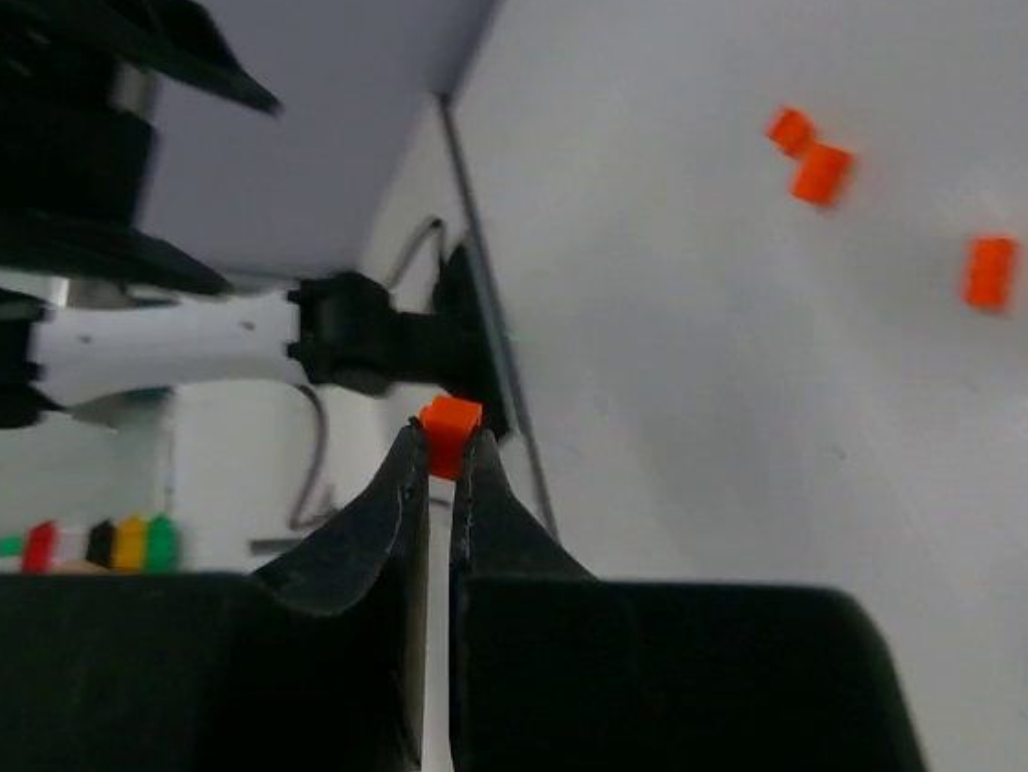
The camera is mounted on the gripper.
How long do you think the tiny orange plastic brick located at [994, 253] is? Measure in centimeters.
2.6 cm
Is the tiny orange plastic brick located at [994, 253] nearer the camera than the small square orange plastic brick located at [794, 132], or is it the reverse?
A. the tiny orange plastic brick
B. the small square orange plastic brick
A
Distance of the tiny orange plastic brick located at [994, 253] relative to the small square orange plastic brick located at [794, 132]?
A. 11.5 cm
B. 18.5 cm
A
